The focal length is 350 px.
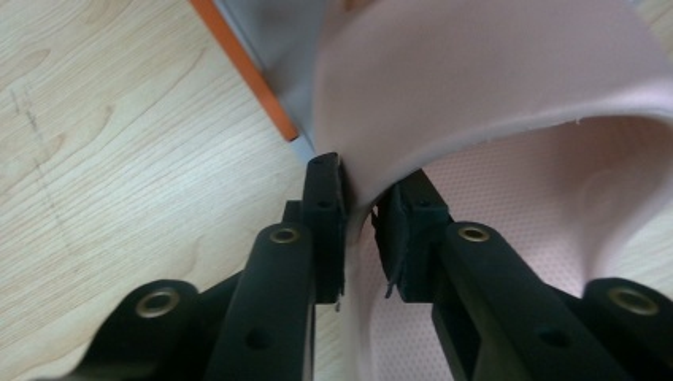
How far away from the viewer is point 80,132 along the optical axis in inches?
7.73

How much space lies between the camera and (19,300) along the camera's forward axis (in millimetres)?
187

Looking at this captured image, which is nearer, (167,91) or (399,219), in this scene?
(399,219)

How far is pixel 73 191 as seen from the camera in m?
0.192

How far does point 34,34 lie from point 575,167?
307 millimetres

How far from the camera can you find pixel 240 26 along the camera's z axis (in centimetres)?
18.8

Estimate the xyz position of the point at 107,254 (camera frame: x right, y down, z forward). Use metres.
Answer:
(-0.123, 0.034, 0.184)

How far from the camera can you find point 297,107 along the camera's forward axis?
7.03 inches

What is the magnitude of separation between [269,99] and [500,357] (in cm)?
13.5

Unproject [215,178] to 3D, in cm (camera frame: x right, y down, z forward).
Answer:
(-6.4, -0.6, 18.1)

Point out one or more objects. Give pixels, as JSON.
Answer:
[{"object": "strap", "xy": [476, 88]}, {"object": "orange leg", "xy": [245, 67]}]

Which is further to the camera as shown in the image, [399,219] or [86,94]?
[86,94]

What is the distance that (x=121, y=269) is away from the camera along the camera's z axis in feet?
0.595

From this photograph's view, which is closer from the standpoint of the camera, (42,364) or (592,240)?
(592,240)

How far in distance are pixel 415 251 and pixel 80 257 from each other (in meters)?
0.190

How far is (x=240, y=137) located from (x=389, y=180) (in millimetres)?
110

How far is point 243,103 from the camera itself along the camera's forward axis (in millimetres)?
185

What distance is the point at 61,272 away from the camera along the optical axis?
0.186m
